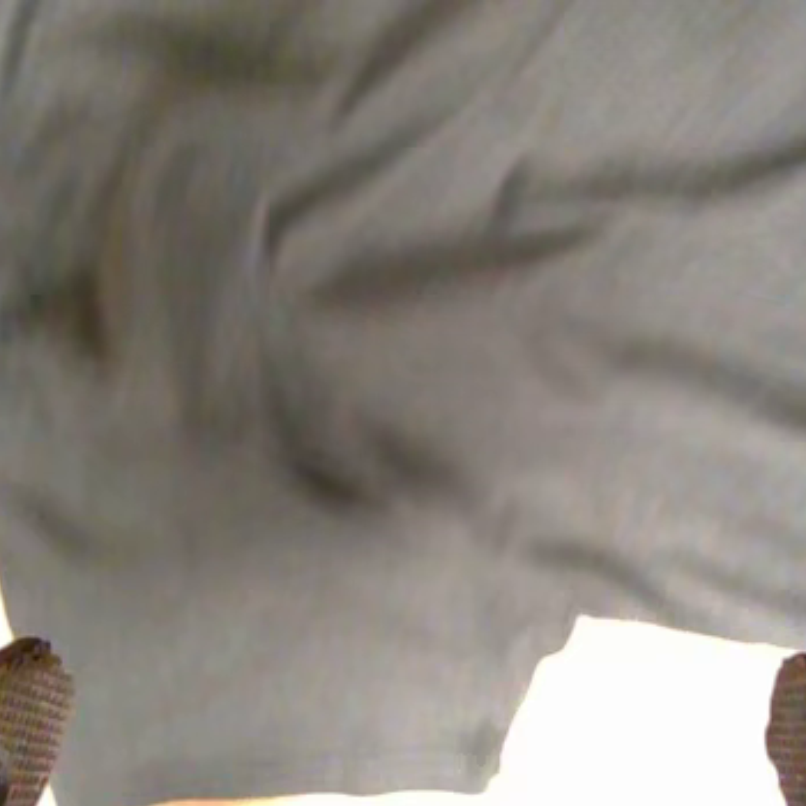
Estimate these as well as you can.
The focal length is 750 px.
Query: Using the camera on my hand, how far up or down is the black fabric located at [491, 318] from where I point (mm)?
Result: Up by 7 mm.
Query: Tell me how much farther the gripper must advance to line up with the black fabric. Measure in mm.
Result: 122 mm.
